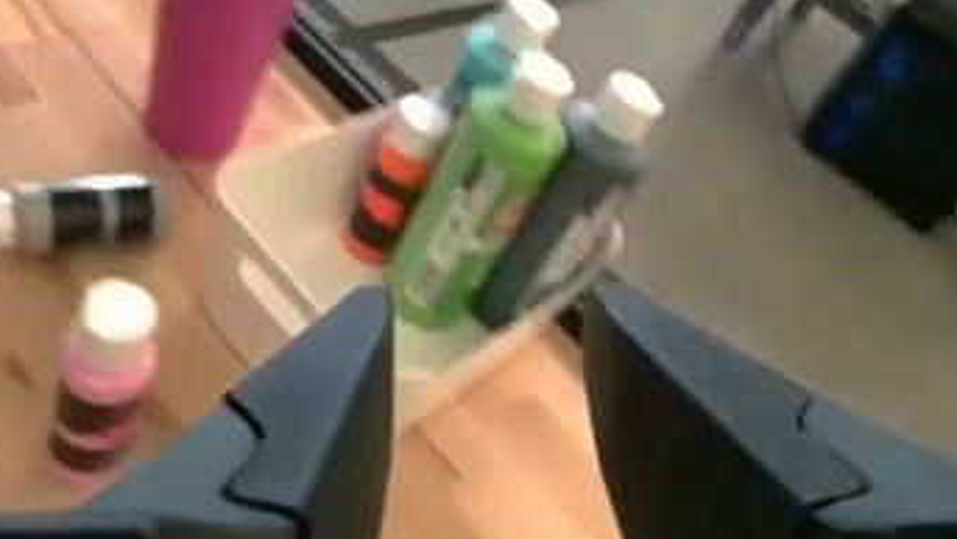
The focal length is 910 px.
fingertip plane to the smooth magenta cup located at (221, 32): 38 centimeters
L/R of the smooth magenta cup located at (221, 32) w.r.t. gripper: Left
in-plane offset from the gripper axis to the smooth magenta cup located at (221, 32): Left by 12 centimeters, down by 4 centimeters
